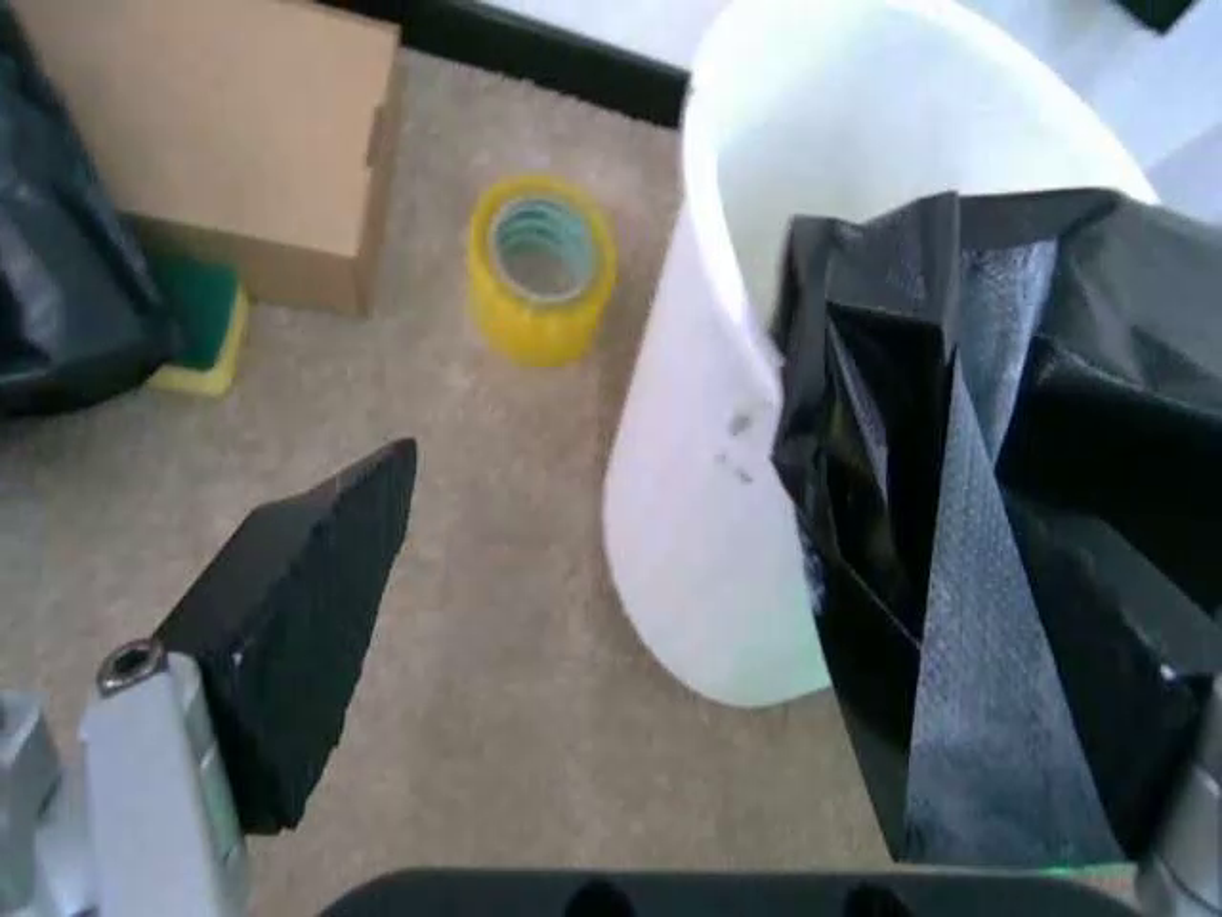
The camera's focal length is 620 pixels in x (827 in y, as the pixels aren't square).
Q1. How much is the width of the yellow tape roll at pixel (541,329)?
A1. 4.6 inches

Q2. Of the cardboard box at pixel (239,119) and the garbage bag at pixel (86,325), which one is farther from the camera?
A2. The cardboard box

Q3. How far does the yellow tape roll at pixel (541,329) lie from the point of view of this shot?
A3. 19.2 inches

